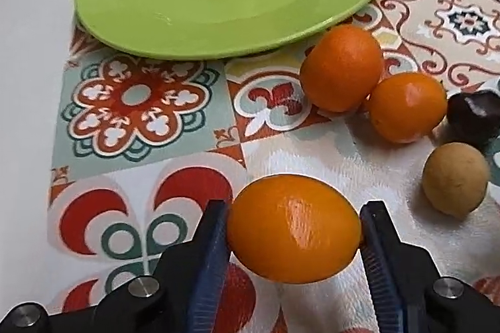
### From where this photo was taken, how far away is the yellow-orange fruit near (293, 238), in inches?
Roughly 4.1in.

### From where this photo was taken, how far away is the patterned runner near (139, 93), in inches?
Roughly 8.1in.

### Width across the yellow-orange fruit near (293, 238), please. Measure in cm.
I'd estimate 3.7cm.

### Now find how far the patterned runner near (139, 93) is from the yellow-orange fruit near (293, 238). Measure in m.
Straight line: 0.138m.

